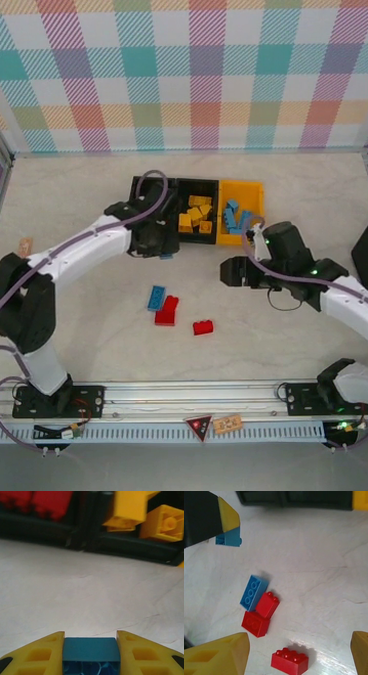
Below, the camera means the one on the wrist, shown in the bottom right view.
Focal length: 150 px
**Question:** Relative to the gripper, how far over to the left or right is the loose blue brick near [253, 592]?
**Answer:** Close to 0.083m to the left.

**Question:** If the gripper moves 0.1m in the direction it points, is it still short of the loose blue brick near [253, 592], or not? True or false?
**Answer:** True.

